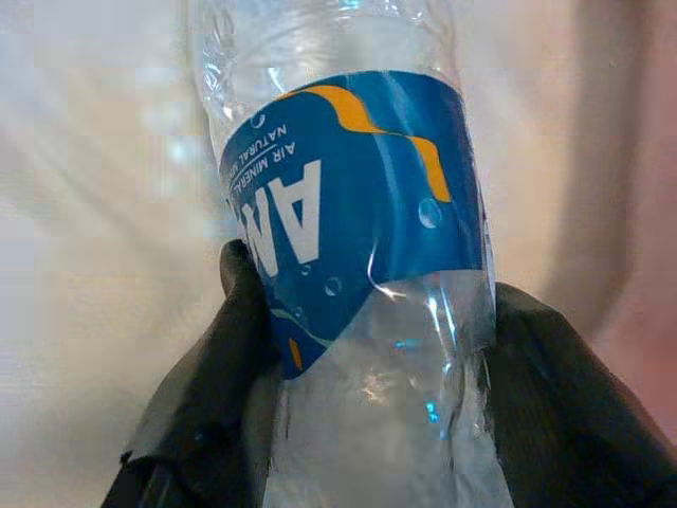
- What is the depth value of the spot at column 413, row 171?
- Close to 2.8 inches.
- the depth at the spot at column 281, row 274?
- Depth: 3.0 inches.
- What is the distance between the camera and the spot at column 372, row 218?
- The camera is 2.8 inches from the spot at column 372, row 218.
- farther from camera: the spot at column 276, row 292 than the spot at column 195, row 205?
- nope
